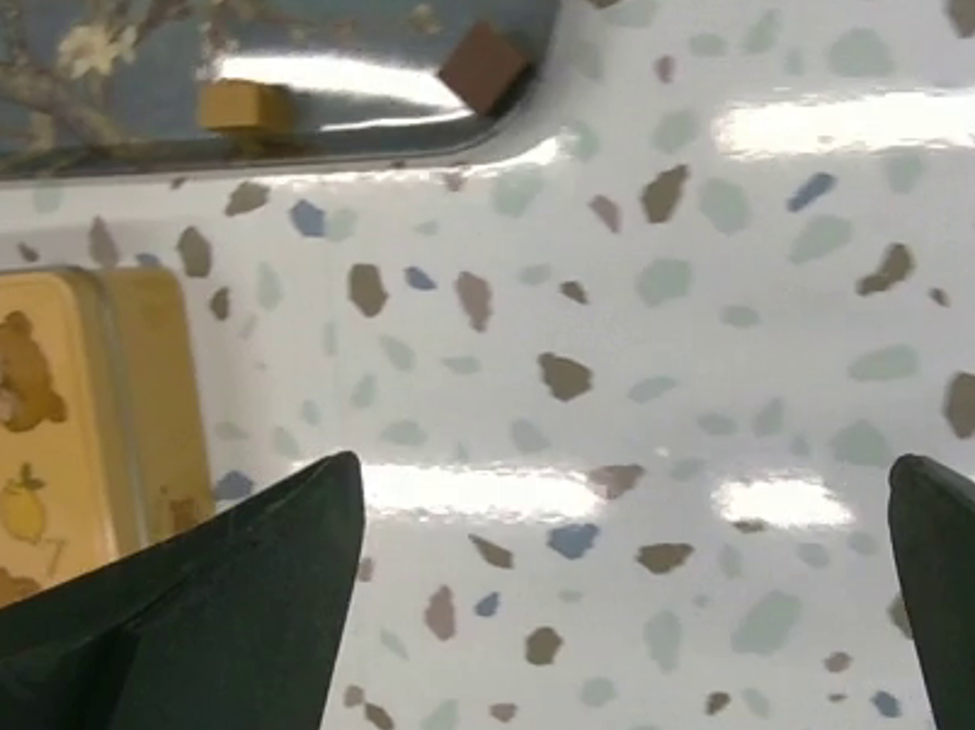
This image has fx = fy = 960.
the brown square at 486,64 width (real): 21 millimeters
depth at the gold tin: 314 millimeters
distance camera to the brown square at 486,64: 291 millimeters
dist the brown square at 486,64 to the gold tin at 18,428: 197 millimeters
